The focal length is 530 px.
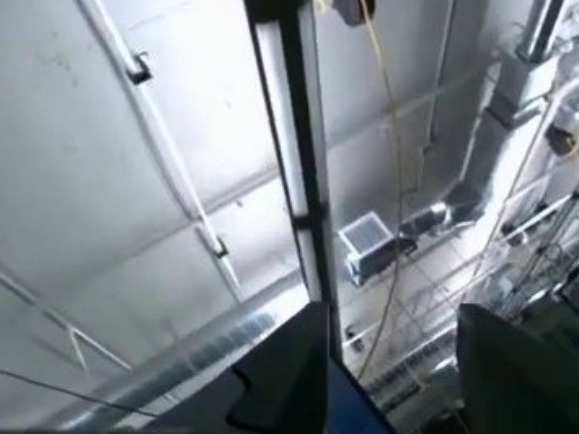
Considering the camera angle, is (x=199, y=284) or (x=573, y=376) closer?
(x=573, y=376)

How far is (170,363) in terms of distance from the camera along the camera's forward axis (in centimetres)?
417.2

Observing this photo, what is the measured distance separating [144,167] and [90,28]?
81.2 cm

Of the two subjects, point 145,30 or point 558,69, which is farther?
point 558,69

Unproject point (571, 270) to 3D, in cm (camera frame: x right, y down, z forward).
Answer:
(352.2, 65.8, 624.1)

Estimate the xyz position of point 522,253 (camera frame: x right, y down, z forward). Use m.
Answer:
(3.057, 0.478, 6.630)

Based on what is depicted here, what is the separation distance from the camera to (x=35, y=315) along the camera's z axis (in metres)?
3.327

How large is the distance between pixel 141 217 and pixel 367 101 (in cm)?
161.7

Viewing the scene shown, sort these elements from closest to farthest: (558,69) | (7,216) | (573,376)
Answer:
(573,376)
(7,216)
(558,69)

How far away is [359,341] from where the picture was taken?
6.188 metres

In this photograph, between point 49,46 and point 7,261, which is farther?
point 7,261

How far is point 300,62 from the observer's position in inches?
70.15

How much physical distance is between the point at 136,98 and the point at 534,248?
570.5 cm

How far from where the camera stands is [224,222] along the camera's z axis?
3.489 m

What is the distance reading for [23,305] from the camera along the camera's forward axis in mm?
3197

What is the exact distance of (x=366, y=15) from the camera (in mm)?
2711

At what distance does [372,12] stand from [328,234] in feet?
3.834

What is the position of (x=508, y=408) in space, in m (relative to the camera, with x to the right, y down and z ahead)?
(0.032, 0.028, 0.074)

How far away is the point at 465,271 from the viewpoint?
645.6 cm

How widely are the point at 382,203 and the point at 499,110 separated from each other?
1.270 meters

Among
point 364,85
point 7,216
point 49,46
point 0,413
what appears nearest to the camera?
point 49,46

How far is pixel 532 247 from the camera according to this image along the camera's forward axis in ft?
21.566

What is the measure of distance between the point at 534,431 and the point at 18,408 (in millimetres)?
4394
